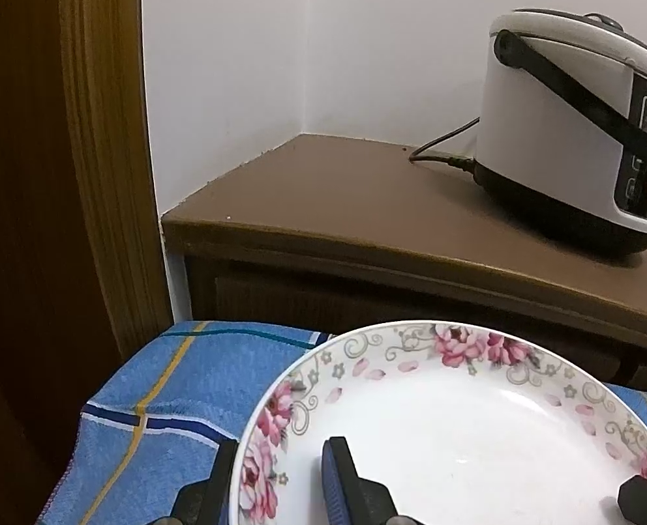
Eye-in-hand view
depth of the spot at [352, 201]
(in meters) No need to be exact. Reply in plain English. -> The depth of the spot at [352, 201] is 0.32 meters.
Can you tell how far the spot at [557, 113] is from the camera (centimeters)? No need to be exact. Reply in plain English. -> From where the picture was taken, the spot at [557, 113] is about 26 centimeters away.
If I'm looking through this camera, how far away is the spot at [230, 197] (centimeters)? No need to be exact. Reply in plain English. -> The range from the camera to the spot at [230, 197] is 31 centimeters.
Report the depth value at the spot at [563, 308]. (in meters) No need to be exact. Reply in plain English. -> In this image, the depth of the spot at [563, 308] is roughly 0.24 meters.
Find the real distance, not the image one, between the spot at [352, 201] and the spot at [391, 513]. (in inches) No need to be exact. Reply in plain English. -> As the crow flies, the spot at [352, 201] to the spot at [391, 513] is 10 inches.
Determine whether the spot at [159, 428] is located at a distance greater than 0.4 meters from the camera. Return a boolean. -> false
